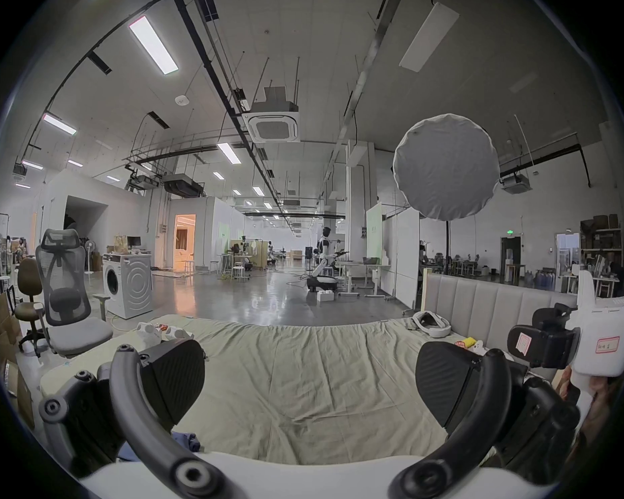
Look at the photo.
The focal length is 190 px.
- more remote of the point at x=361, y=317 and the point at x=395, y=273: the point at x=395, y=273
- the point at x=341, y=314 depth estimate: 2.92 metres
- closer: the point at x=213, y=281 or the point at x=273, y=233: the point at x=213, y=281
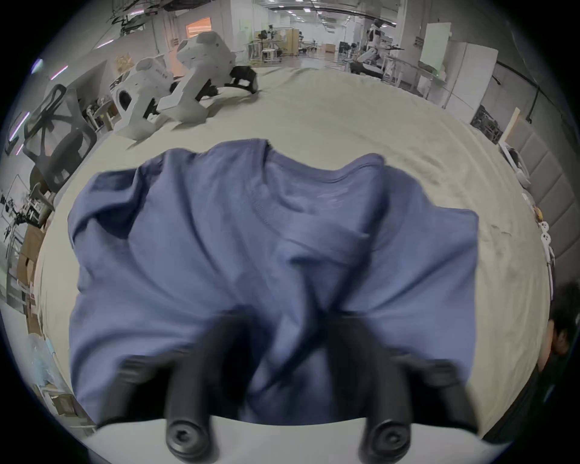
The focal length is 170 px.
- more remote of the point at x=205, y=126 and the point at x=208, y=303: the point at x=205, y=126
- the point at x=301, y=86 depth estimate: 0.32 metres
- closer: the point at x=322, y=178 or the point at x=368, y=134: the point at x=322, y=178
